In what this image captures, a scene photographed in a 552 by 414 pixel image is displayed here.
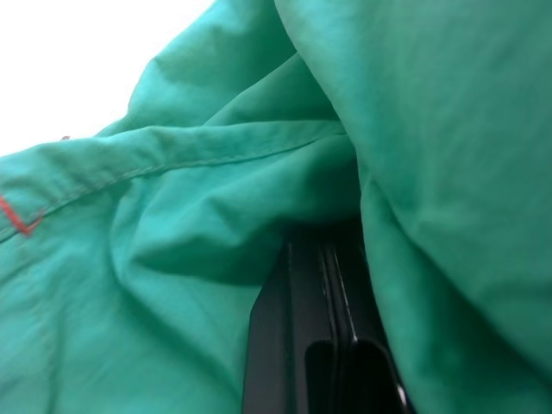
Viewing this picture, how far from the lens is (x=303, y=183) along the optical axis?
73 millimetres

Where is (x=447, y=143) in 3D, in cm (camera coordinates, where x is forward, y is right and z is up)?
(6.3, 3.2, 1.2)

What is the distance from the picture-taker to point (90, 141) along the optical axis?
0.272 ft

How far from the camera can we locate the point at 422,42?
6.5 centimetres

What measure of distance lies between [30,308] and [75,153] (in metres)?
0.037

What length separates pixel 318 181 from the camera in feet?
0.240

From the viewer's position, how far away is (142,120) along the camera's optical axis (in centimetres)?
9.2

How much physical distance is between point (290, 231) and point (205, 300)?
25mm

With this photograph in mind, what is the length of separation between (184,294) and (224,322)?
0.011 m

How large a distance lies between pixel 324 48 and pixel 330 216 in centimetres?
3.4

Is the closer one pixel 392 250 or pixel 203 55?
pixel 392 250

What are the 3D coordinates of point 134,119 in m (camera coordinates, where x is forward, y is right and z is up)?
(0.092, -0.039, 0.024)

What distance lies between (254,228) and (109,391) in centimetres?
4.6

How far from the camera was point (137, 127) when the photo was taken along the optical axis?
92 mm

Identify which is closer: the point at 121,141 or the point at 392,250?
the point at 392,250

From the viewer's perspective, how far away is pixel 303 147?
82mm

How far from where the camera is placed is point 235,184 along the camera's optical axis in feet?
0.251

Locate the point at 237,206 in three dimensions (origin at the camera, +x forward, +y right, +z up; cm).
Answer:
(7.5, -0.9, 0.0)

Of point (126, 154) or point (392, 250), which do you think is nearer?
point (392, 250)

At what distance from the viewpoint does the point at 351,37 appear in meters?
0.065
